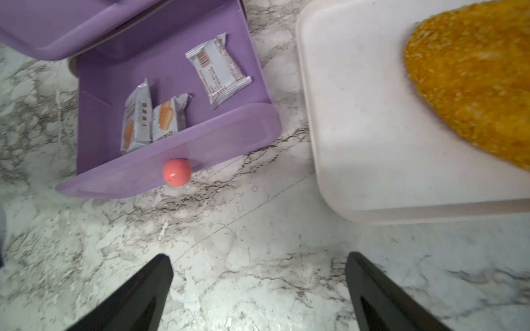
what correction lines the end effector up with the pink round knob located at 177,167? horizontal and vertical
left: 6.9 cm, then up: 1.3 cm

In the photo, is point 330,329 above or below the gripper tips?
below

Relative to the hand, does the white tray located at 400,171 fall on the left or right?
right

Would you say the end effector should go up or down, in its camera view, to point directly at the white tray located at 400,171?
up

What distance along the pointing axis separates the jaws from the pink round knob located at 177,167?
7.5 cm

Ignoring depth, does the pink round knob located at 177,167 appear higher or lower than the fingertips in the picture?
higher

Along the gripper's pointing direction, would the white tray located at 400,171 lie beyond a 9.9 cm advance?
no

